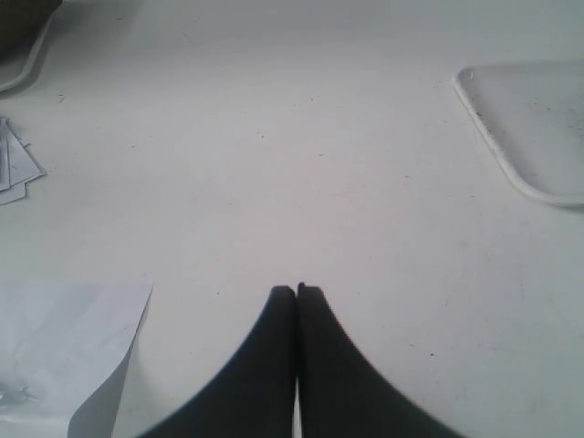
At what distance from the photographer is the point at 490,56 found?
483mm

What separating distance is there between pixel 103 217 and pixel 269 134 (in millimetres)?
153

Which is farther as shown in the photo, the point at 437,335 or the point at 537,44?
the point at 537,44

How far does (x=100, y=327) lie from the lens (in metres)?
0.264

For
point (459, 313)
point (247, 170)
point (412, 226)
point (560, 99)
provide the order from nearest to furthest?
point (459, 313) < point (412, 226) < point (247, 170) < point (560, 99)

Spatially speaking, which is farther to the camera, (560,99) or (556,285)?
(560,99)

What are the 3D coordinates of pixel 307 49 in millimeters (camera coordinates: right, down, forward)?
(20, -168, 508)

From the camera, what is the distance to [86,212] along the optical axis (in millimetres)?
334

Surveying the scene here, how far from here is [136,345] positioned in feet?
0.837

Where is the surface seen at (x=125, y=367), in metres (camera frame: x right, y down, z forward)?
(-0.090, 0.091, 0.246)

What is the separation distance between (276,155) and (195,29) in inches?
10.61

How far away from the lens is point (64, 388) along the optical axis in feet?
0.786

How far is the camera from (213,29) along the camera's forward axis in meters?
0.553

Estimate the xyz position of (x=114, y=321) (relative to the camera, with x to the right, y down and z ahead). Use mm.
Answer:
(-104, 72, 267)

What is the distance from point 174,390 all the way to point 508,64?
42.7 centimetres

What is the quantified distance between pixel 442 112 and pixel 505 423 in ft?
0.889

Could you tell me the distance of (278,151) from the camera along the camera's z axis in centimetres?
37.9

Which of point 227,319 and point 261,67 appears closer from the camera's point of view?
point 227,319

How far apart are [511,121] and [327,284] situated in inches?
9.38

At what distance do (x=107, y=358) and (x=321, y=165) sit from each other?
20.5 centimetres

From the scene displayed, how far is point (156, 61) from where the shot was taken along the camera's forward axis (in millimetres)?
500

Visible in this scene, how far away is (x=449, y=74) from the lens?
459 millimetres

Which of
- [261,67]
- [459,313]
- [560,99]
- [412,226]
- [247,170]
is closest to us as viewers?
[459,313]
